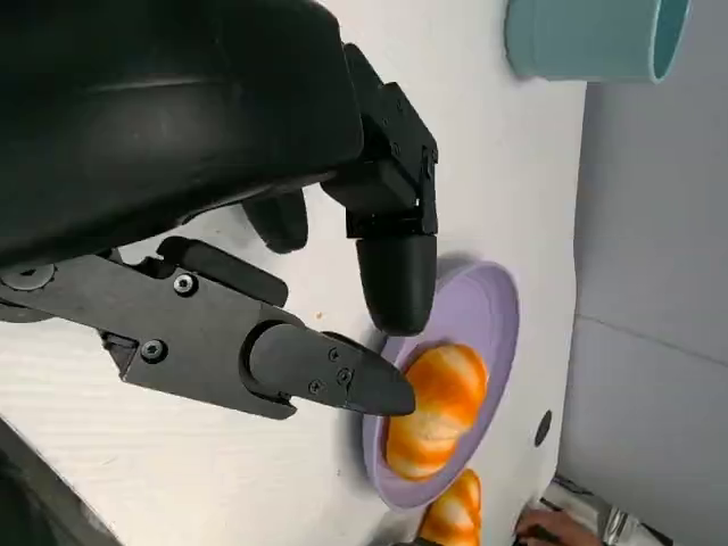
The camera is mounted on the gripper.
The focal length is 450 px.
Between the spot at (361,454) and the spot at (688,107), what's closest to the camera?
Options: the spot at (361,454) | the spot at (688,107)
the spot at (361,454)
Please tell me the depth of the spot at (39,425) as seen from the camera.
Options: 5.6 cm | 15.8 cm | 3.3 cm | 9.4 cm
15.8 cm
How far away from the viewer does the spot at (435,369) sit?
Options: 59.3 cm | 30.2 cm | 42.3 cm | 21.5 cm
30.2 cm
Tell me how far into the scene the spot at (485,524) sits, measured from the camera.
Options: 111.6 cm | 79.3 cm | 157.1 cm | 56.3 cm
56.3 cm
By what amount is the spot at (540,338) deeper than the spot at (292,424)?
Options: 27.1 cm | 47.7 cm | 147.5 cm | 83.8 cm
27.1 cm
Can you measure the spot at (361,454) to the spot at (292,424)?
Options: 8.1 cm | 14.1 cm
8.1 cm
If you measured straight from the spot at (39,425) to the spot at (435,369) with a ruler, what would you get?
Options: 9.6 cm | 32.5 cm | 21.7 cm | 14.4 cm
21.7 cm
